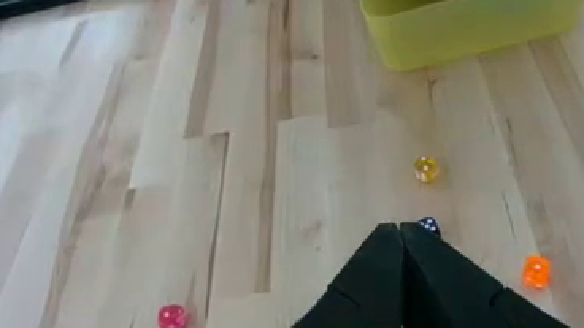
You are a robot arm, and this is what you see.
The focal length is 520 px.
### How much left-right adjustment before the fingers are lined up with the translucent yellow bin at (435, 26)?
2.1 in right

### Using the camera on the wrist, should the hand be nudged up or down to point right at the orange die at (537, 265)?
down

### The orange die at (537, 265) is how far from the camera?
approx. 12.1 in

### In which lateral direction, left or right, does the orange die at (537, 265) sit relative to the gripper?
right

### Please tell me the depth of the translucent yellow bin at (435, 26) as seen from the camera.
approx. 16.3 in

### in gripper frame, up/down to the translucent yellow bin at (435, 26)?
0.4 in up

